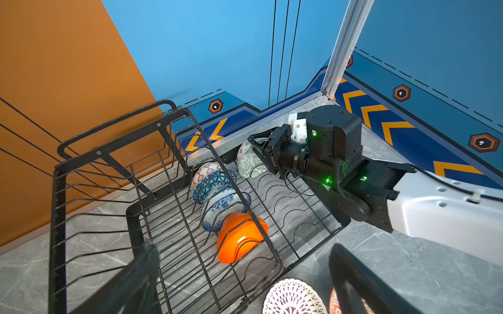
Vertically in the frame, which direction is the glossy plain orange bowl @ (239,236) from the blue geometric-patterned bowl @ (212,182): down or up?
Down
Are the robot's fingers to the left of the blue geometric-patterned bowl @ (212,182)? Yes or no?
No
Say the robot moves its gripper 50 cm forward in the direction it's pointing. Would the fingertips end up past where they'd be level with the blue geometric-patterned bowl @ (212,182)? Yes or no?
Yes
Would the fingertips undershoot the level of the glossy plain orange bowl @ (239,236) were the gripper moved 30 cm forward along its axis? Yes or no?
No
